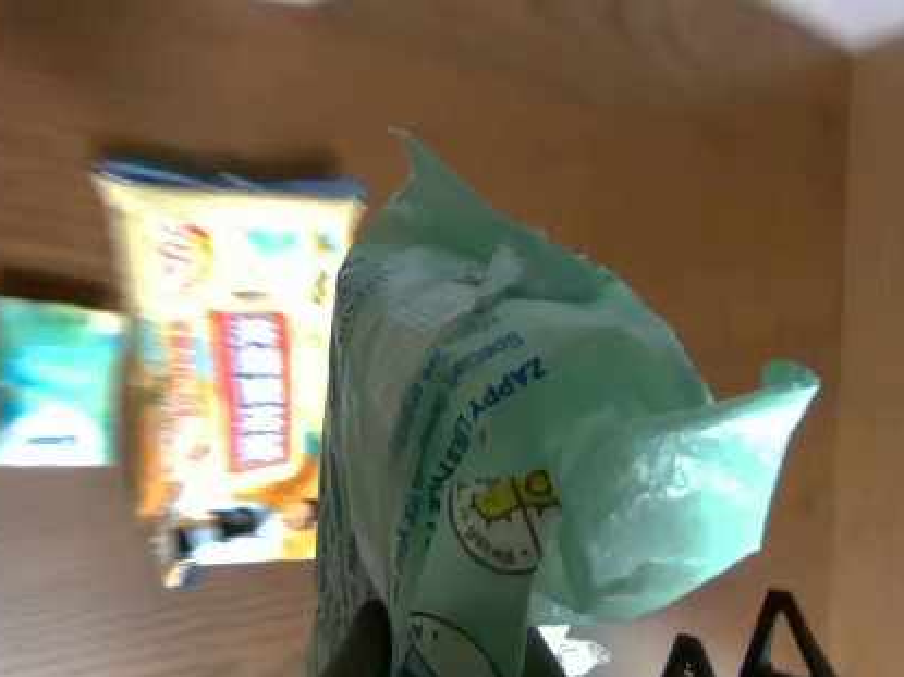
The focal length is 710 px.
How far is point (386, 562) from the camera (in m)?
0.087
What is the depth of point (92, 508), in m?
0.362
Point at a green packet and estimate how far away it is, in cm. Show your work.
Position in the image: (53, 338)
Opposite edges: (50, 464), (54, 303)
Size in the image = √((54 − 50)² + (464 − 303)²) = 161 px
Physical size ≈ 7.4 cm
Distance from the camera = focal length × physical size ÷ size in the image = 710 × 7.4 ÷ 161 = 32.6 cm
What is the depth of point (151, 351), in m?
0.342
